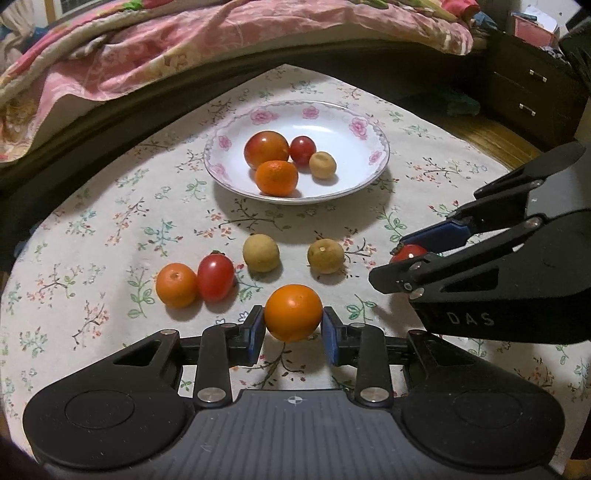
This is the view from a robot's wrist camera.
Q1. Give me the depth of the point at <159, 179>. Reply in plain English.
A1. Roughly 11.0 in from the viewpoint.

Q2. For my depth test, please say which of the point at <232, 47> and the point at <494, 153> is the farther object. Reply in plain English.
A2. The more distant is the point at <494, 153>.

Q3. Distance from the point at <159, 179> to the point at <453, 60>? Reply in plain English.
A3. Close to 40.2 in.

